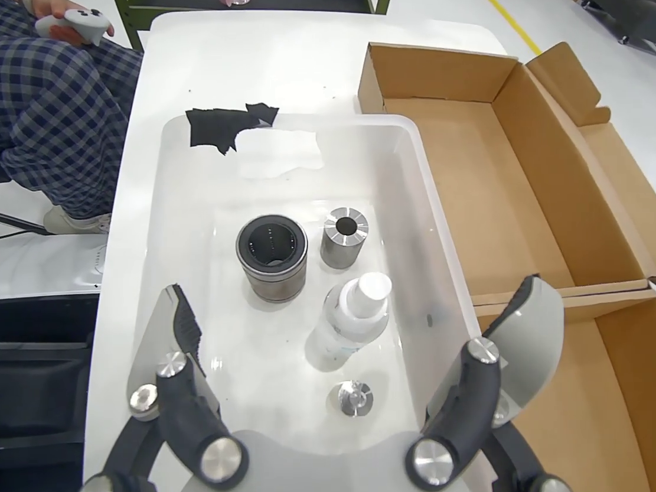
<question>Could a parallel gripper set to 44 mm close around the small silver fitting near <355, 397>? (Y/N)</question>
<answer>Y</answer>
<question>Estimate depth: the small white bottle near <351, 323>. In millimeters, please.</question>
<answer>147</answer>
